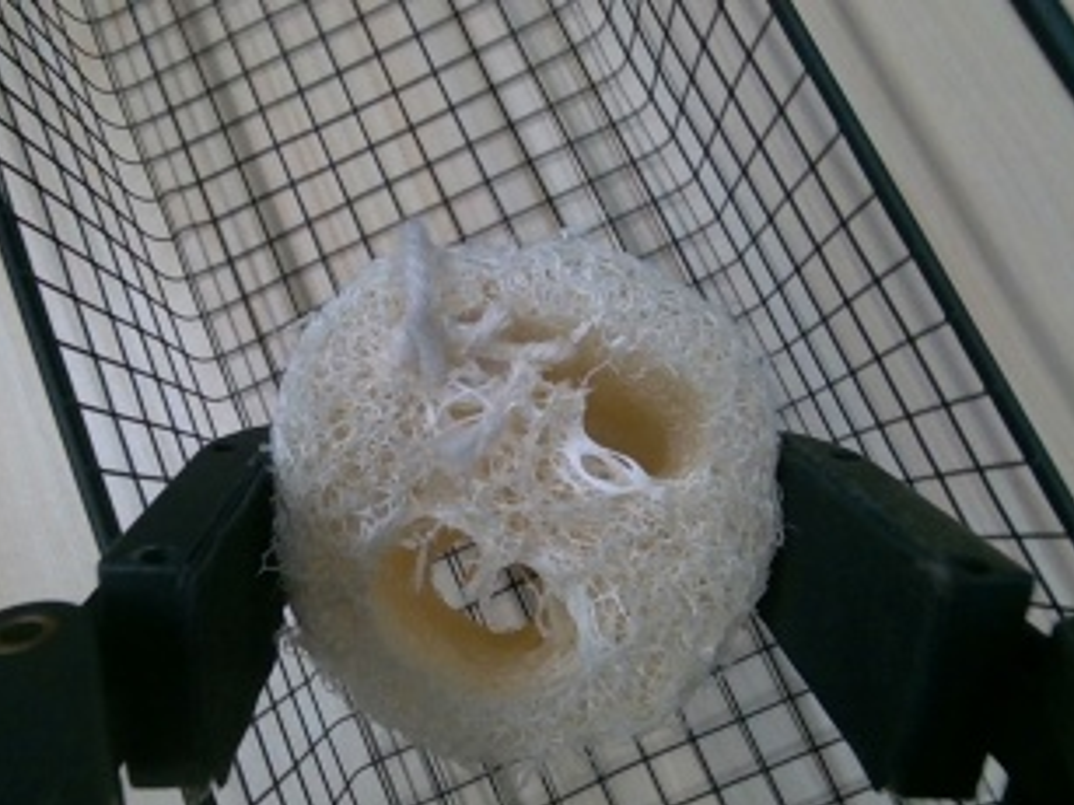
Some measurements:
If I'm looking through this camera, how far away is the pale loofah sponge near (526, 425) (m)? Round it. Roughly 0.07 meters from the viewpoint.
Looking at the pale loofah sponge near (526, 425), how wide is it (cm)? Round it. 5 centimeters or so.
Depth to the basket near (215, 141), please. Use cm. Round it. I'd estimate 23 centimeters.
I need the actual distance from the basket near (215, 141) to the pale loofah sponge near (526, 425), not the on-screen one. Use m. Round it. That's roughly 0.19 meters.
